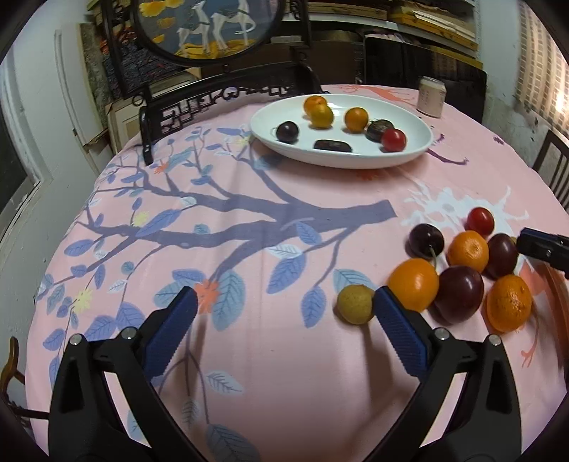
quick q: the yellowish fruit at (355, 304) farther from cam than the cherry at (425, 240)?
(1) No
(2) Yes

(1)

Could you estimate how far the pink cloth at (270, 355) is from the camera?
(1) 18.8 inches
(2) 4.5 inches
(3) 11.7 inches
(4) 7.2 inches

(2)

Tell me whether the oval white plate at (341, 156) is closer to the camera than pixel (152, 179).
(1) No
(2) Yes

(2)

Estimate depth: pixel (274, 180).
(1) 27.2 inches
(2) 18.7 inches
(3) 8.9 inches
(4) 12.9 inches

(3)

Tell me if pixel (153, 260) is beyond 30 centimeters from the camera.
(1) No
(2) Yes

(1)

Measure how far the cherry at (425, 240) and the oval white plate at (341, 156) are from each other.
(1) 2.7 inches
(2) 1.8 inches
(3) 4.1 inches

(3)

